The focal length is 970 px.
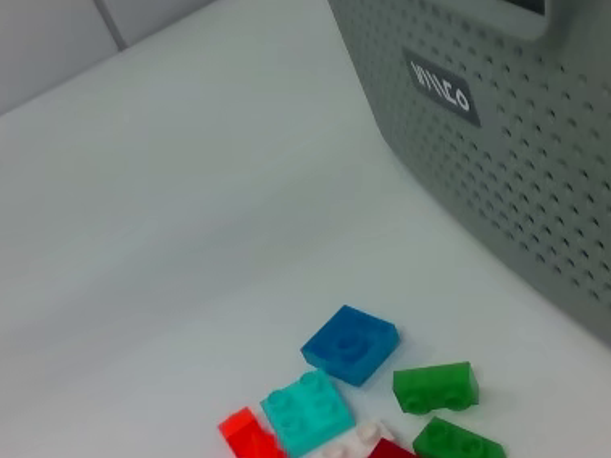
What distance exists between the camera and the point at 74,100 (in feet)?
2.50

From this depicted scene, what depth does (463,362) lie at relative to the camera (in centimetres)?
42.2

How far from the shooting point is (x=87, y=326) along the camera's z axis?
533 millimetres

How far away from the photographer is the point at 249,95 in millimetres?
666

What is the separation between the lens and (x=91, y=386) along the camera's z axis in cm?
49.4

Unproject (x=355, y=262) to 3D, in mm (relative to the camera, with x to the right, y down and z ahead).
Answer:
(25, 17, 495)

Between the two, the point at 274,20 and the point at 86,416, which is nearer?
the point at 86,416

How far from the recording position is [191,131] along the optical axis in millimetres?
658

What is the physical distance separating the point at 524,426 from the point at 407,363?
0.206ft

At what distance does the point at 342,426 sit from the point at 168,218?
219 mm

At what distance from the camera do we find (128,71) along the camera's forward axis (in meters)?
0.77

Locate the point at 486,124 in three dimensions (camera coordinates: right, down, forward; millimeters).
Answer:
(68, -39, 371)

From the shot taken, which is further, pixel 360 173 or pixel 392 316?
pixel 360 173

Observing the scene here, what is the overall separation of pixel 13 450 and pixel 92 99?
347mm

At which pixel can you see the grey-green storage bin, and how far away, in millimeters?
(574,173), 326 millimeters

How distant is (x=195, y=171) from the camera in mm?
616

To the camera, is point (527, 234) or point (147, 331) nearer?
point (527, 234)

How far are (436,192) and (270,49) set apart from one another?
269 mm
